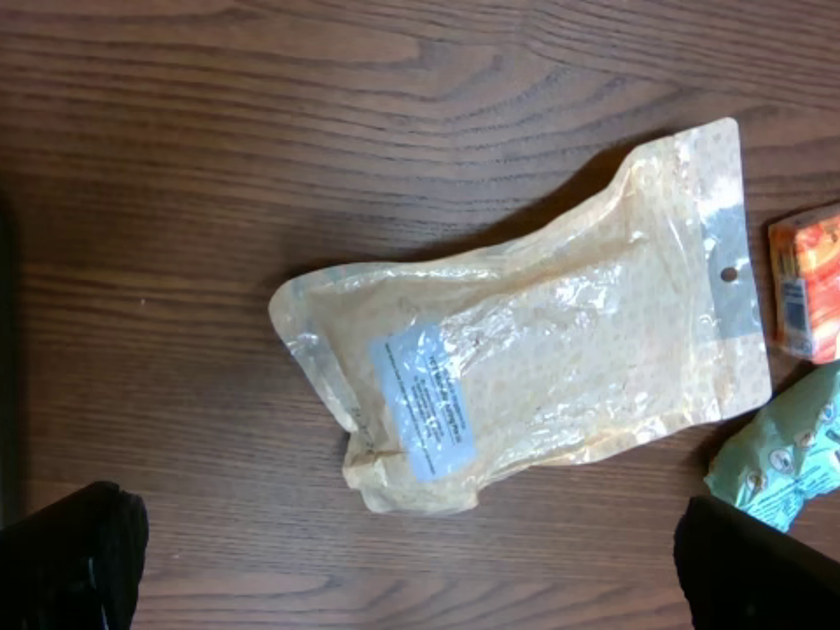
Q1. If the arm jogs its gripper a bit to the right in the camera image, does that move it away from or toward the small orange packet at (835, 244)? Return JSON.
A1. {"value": "toward"}

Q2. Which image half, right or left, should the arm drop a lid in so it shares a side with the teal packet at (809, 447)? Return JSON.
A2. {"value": "right"}

